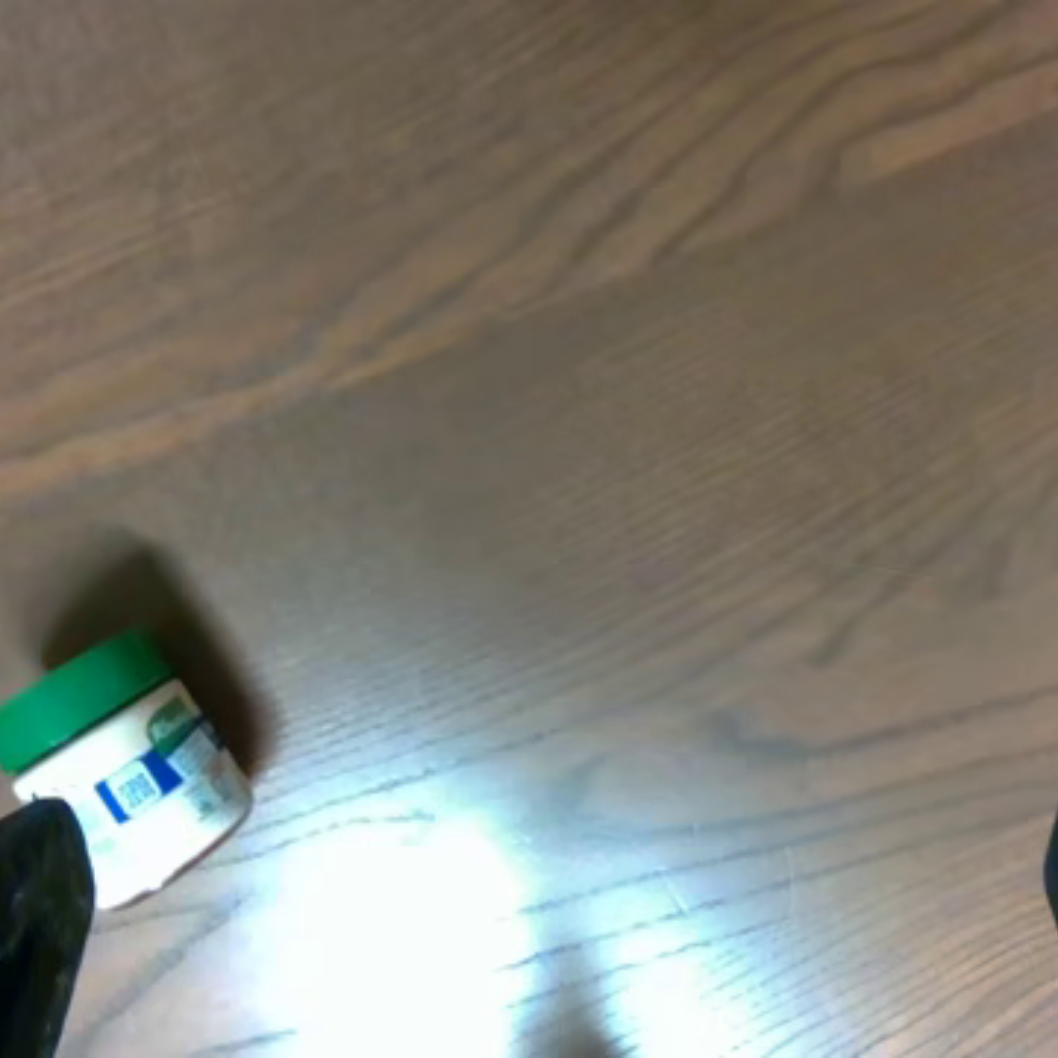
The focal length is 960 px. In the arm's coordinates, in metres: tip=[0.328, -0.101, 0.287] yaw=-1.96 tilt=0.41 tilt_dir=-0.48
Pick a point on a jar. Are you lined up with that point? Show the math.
Jar: at (104, 745)
Where the gripper would land: (525, 594)
Error right in the picture ≈ -0.142 m
Error up in the picture ≈ -0.045 m
Picture right, in the arm's axes = (cos(yaw), sin(yaw)) = (cos(-1.96), sin(-1.96)) = (-0.379, -0.925)
Picture up, in the arm's axes = (-sin(yaw), cos(yaw)) = (0.925, -0.379)
Move = error right · picture right + error up · picture up = -0.142 · (-0.379, -0.925) + (-0.045) · (0.925, -0.379) = (0.012, 0.148) m
Goal = tip + move = (0.328, -0.101) + (0.012, 0.148) = (0.340, 0.047) m
Length of the move = √(0.012² + 0.148²) = 0.148 m
Lined up (within 0.02 m)? 0.148 ≥ 0.02, so no
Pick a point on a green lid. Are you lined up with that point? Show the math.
Green lid: at (119, 671)
Where the gripper would land: (525, 594)
Error right in the picture ≈ -0.146 m
Error up in the picture ≈ -0.023 m
Picture right, in the arm's axes = (cos(yaw), sin(yaw)) = (cos(-1.96), sin(-1.96)) = (-0.379, -0.925)
Picture up, in the arm's axes = (-sin(yaw), cos(yaw)) = (0.925, -0.379)
Move = error right · picture right + error up · picture up = -0.146 · (-0.379, -0.925) + (-0.023) · (0.925, -0.379) = (0.034, 0.144) m
Goal = tip + move = (0.328, -0.101) + (0.034, 0.144) = (0.362, 0.043) m
Length of the move = √(0.034² + 0.144²) = 0.148 m
Lined up (within 0.02 m)? 0.148 ≥ 0.02, so no
